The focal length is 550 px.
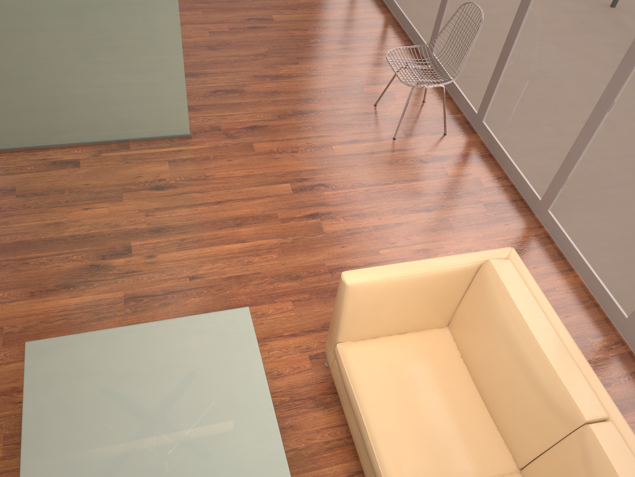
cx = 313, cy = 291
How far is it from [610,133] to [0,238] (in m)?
3.65

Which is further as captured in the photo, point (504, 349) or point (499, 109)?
point (499, 109)

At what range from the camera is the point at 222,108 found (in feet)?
14.1

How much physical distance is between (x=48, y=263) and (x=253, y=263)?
120cm

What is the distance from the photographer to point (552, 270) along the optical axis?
3600 millimetres

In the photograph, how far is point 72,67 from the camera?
3421 mm

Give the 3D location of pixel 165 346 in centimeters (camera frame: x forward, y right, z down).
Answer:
(231, -62, 23)

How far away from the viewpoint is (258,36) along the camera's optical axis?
16.5 feet

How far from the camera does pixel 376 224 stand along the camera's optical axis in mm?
3692

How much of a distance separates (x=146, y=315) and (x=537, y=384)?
2040 mm

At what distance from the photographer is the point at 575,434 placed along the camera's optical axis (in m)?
2.03

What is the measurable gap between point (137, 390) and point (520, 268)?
174cm

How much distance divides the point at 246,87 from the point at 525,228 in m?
2.48

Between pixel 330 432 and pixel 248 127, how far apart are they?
2.51 m

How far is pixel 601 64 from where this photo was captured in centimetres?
315

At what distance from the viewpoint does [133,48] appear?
11.2 ft

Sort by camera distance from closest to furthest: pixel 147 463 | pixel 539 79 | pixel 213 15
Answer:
pixel 147 463 → pixel 539 79 → pixel 213 15

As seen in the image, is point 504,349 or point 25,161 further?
point 25,161

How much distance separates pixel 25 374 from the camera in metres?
2.16

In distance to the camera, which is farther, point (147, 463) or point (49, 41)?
point (49, 41)

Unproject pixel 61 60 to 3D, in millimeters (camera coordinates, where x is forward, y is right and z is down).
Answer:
(3368, -1552, -1420)

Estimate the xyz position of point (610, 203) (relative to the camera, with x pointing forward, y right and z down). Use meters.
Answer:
(3.25, 1.76, -0.52)

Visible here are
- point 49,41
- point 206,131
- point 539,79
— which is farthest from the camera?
point 206,131
